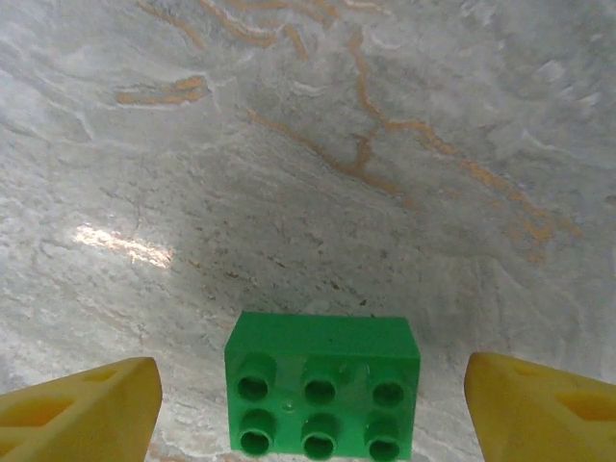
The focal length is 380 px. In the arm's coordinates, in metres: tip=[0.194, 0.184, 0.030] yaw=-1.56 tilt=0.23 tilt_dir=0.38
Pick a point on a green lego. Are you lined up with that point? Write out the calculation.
Green lego: at (321, 387)
Where the gripper would land: (313, 373)
Offset right in the picture ≈ 0.003 m
Offset up in the picture ≈ -0.002 m
Picture right, in the arm's axes = (cos(yaw), sin(yaw)) = (cos(-1.56), sin(-1.56)) = (0.011, -1.000)
Picture up, in the arm's axes = (-sin(yaw), cos(yaw)) = (1.000, 0.011)
Move = offset right × picture right + offset up × picture up = 0.003 × (0.011, -1.000) + (-0.002) × (1.000, 0.011) = (-0.002, -0.003) m
New position = tip + move = (0.194, 0.184) + (-0.002, -0.003) = (0.192, 0.181) m
Distance to move = √((-0.002)² + (-0.003)²) = 0.004 m
Lined up (within 0.02 m)? 0.004 < 0.02, so yes
